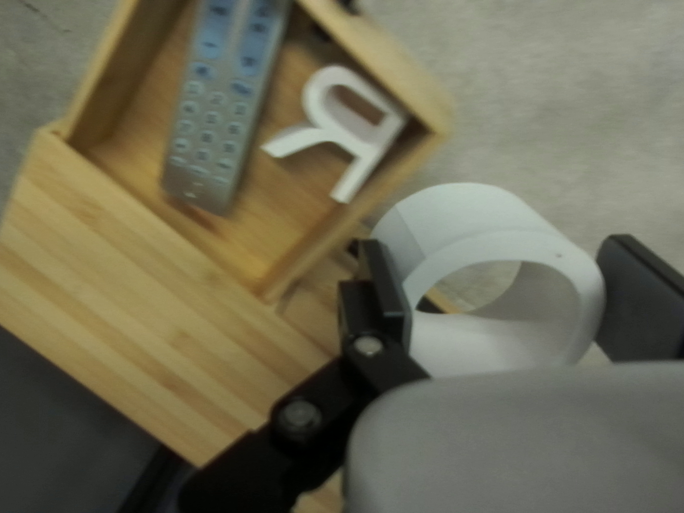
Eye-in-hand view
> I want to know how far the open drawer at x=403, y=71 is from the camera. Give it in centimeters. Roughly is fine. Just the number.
26
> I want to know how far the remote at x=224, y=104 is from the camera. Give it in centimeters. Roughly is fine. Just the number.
30
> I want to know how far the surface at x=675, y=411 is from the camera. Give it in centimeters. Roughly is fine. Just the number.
8
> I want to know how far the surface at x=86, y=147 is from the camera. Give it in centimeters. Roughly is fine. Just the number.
33
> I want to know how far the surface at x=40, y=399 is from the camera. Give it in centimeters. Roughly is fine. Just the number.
58
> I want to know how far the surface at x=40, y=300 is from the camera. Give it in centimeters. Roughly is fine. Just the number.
36
